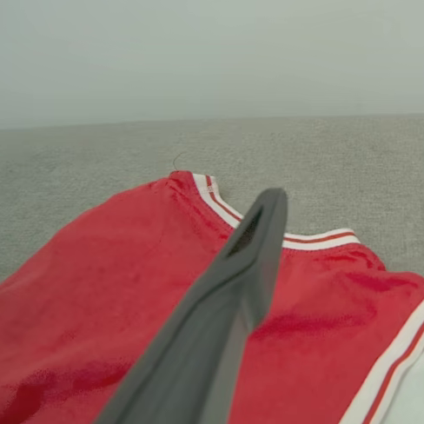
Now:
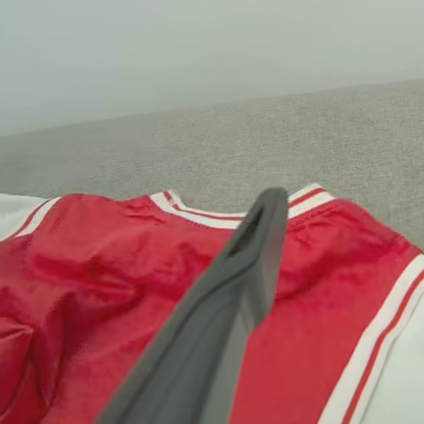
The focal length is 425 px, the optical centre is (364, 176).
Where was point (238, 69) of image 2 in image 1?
[261, 86]
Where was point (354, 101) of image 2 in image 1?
[375, 130]
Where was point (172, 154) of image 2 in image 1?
[195, 165]
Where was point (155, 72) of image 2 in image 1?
[181, 80]
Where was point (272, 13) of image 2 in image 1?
[301, 36]
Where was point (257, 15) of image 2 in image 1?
[286, 36]
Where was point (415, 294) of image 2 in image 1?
out of view
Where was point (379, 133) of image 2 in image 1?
[398, 164]
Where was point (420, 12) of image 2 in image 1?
out of view
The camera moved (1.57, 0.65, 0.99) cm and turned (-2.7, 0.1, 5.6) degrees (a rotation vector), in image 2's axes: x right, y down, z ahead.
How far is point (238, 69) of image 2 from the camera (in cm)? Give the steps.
In image 1: (261, 86)
Lens distortion: small
Without the rotation = (261, 86) rotated by (2.7, -0.1, -5.6) degrees = (250, 76)
Shift in x = 250 − 238 = 12 px
Pixels from centre = 250 − 364 = -114 px
Depth = (focal length × move right − pixels from centre × move ahead) / shift = (425 × 1.57 − (-114) × 0.99) / 12 = (667.25 − (-112.86)) / 12 = 780.11 / 12 = 65.0 cm
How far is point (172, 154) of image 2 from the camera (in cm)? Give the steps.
In image 1: (195, 165)
Lens distortion: small
Without the rotation = (195, 165) rotated by (2.7, -0.1, -5.6) degrees = (193, 162)
Shift in x = 193 − 172 = 21 px
Pixels from centre = 193 − 364 = -171 px
Depth = (focal length × move right − pixels from centre × move ahead) / shift = (425 × 1.57 − (-171) × 0.99) / 21 = (667.25 − (-169.29)) / 21 = 836.54 / 21 = 39.8 cm
